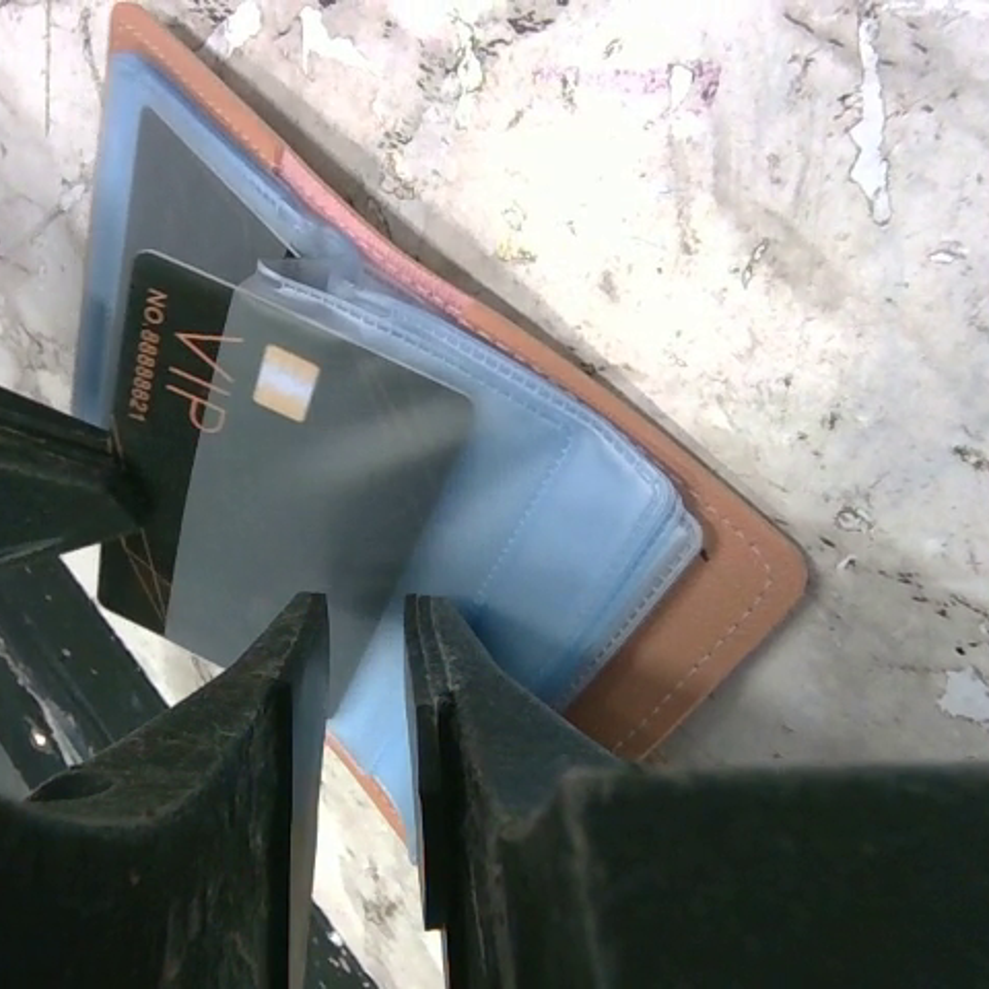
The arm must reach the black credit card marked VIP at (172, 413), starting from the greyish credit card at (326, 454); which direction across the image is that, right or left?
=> left
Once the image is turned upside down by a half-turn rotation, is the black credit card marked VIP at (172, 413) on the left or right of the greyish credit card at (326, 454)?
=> right
